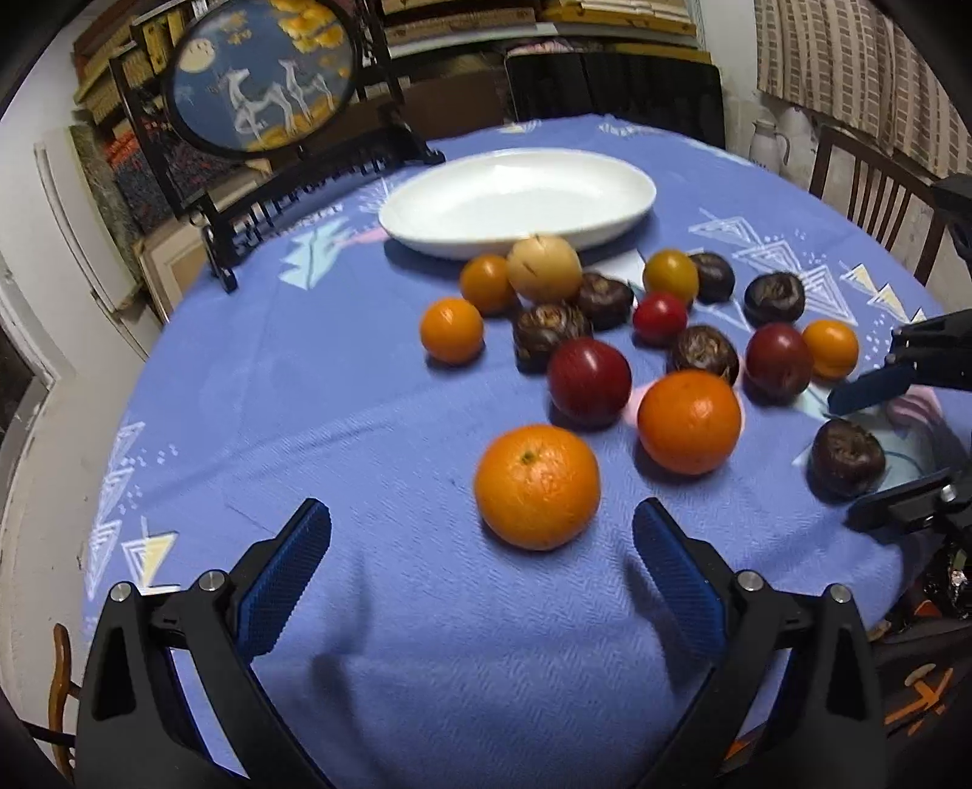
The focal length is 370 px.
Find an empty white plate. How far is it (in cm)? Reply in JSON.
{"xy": [517, 201], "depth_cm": 33.6}
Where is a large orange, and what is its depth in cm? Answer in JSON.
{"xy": [538, 486], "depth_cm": 11.6}
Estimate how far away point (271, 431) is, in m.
0.204
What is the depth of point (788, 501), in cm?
11.8
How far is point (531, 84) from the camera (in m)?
2.072
